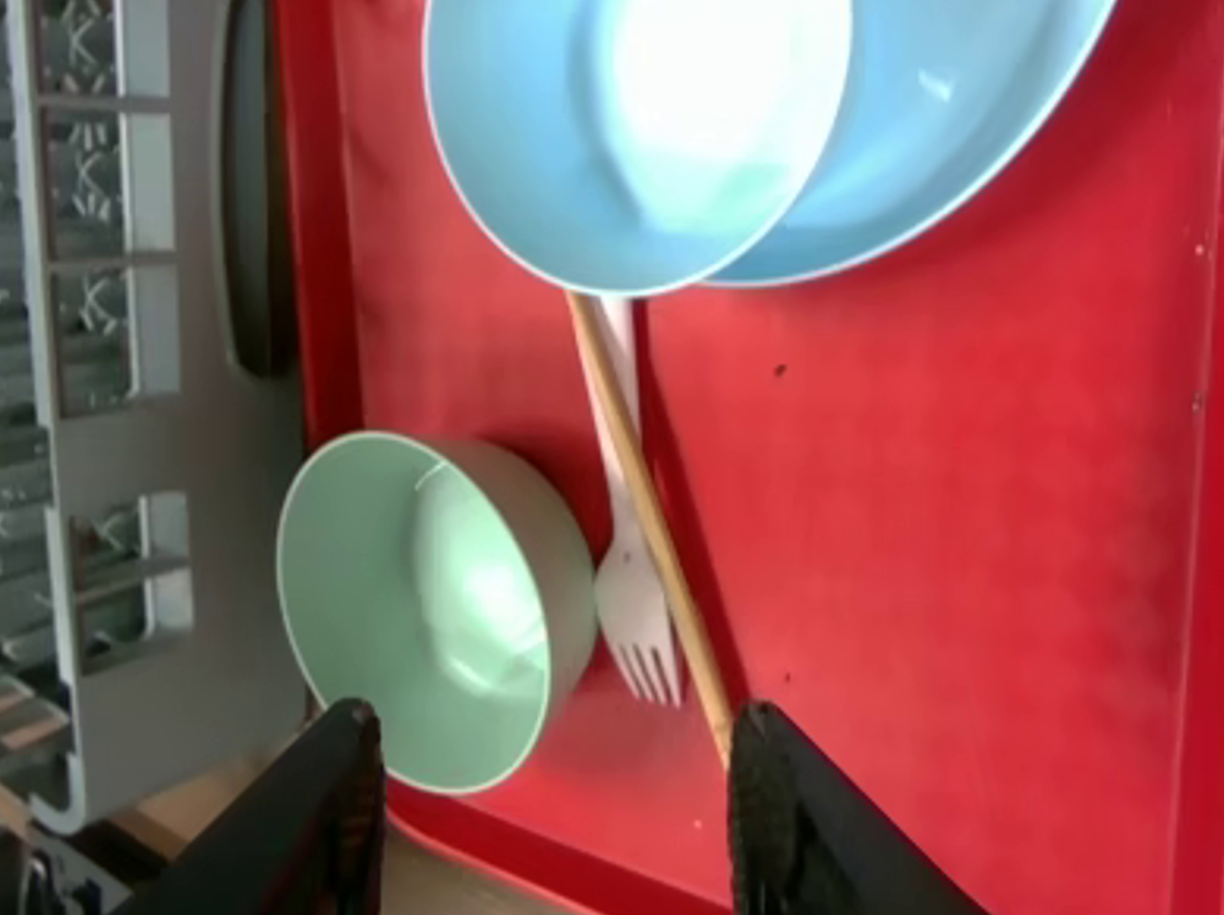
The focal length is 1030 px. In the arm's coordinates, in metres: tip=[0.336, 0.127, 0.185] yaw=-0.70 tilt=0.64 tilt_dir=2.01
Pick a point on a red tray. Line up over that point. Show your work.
Red tray: pixel (973, 426)
Spot straight below the gripper: (998, 406)
Offset right in the image ~ -0.005 m
Offset up in the image ~ -0.006 m
Image right, in the arm's axes = (cos(yaw), sin(yaw)) = (cos(-0.70), sin(-0.70)) = (0.765, -0.644)
Image up, in the arm's axes = (-sin(yaw), cos(yaw)) = (0.644, 0.765)
Move = offset right * image right + offset up * image up = -0.005 * (0.765, -0.644) + (-0.006) * (0.644, 0.765) = (-0.008, -0.001) m
Goal = tip + move = (0.336, 0.127) + (-0.008, -0.001) = (0.328, 0.126) m
Distance to move = sqrt((-0.008)**2 + (-0.001)**2) = 0.008 m
Lined up to begin with (within 0.02 m)? 0.008 < 0.02, so yes
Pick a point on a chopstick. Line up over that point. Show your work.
Chopstick: pixel (693, 633)
Spot straight below the gripper: (998, 406)
Offset right in the image ~ -0.079 m
Offset up in the image ~ -0.078 m
Image right, in the arm's axes = (cos(yaw), sin(yaw)) = (cos(-0.70), sin(-0.70)) = (0.765, -0.644)
Image up, in the arm's axes = (-sin(yaw), cos(yaw)) = (0.644, 0.765)
Move = offset right * image right + offset up * image up = -0.079 * (0.765, -0.644) + (-0.078) * (0.644, 0.765) = (-0.111, -0.009) m
Goal = tip + move = (0.336, 0.127) + (-0.111, -0.009) = (0.225, 0.118) m
Distance to move = sqrt((-0.111)**2 + (-0.009)**2) = 0.111 m
Lined up to begin with (within 0.02 m)? 0.111 >= 0.02, so no
